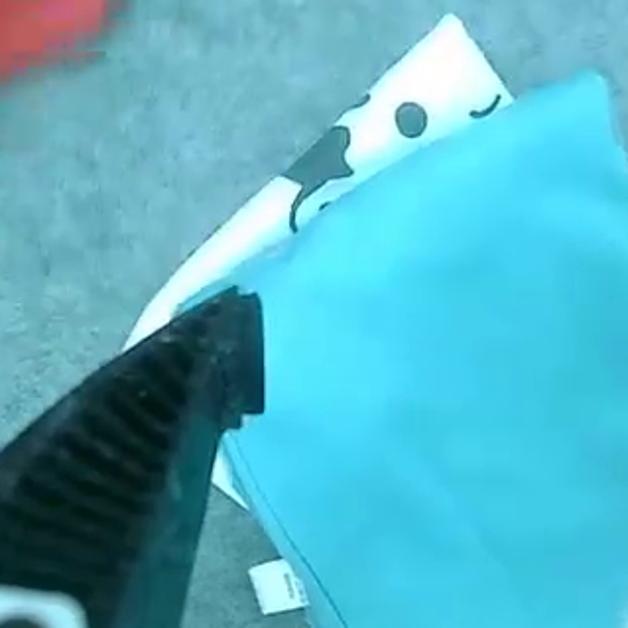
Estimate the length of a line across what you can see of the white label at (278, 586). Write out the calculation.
Real span ≈ 1.6 cm
Opposite edges: (270, 561), (286, 612)
Span in the image = √((286 - 270)² + (612 - 561)²) = 53 px
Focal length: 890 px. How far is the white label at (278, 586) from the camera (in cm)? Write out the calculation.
Depth = focal length · real span / span in the image = 890 · 1.6 / 53 = 26.9 cm
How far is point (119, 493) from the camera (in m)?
0.093
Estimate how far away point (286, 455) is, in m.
0.234
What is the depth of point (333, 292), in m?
0.235
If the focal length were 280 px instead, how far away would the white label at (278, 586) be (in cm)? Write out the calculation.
Depth = focal length · real span / span in the image = 280 · 1.6 / 53 = 8.5 cm
